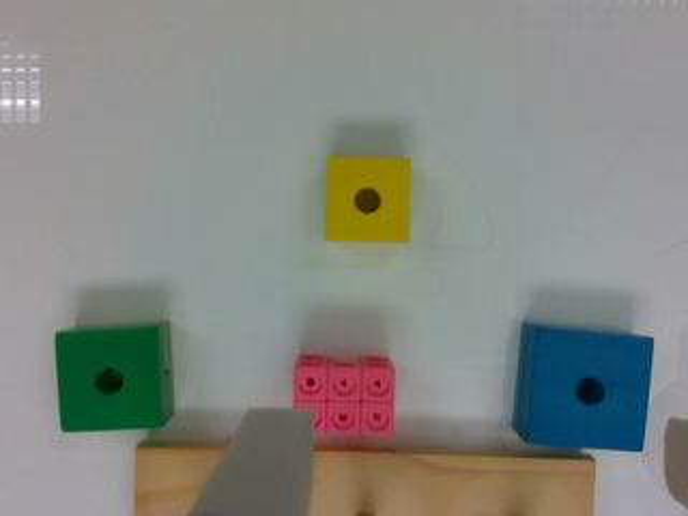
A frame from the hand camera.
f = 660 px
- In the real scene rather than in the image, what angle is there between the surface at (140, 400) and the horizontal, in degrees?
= 0
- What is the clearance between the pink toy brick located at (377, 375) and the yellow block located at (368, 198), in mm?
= 71
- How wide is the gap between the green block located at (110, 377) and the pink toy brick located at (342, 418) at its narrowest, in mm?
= 94
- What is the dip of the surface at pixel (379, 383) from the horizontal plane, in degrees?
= 3
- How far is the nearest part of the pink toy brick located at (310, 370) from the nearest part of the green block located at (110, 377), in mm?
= 75
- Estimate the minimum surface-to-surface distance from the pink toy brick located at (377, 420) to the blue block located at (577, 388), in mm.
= 78
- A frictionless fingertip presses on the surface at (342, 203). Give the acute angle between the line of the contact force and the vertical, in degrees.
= 3
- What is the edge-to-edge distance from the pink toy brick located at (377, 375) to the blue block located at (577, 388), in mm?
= 79
